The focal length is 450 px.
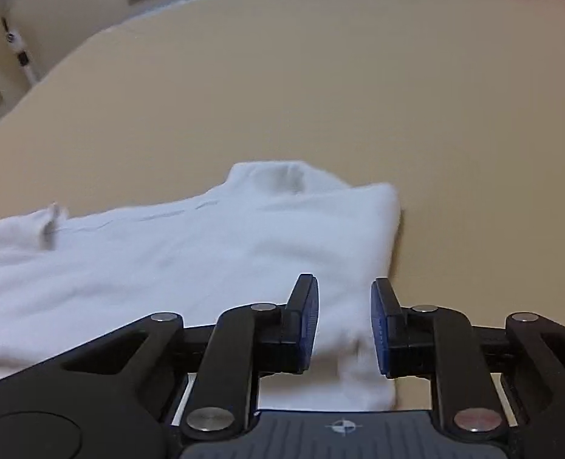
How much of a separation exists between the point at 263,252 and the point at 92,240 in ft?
0.56

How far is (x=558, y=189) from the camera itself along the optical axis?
11.66 inches

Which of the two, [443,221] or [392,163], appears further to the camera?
[392,163]

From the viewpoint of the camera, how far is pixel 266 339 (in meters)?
0.10

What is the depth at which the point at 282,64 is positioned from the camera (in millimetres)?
633

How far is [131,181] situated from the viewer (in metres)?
0.47

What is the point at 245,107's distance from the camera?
1.772ft

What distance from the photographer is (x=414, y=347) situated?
9.1 centimetres

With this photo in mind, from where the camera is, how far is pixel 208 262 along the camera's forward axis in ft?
1.04

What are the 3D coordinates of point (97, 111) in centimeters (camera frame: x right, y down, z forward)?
(-31.9, -19.1, 71.1)

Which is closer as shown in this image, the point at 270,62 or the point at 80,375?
the point at 80,375

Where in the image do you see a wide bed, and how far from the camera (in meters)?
(441, 90), 0.455 meters

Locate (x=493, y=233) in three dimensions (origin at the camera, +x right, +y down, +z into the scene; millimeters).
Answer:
(142, 5, 286)

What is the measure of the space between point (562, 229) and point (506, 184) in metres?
0.06

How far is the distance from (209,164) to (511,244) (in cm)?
30.0

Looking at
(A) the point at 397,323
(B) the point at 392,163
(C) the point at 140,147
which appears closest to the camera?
(A) the point at 397,323

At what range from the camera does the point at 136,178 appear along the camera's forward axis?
47.8cm

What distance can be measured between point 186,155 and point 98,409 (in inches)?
17.55
